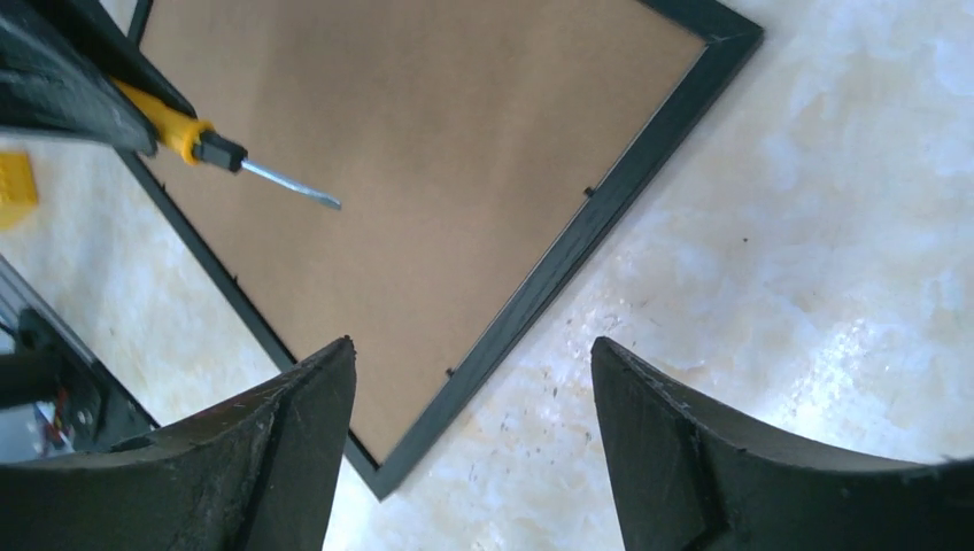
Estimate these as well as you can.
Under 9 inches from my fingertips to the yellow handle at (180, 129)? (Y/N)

Y

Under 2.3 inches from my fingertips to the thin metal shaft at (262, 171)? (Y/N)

N

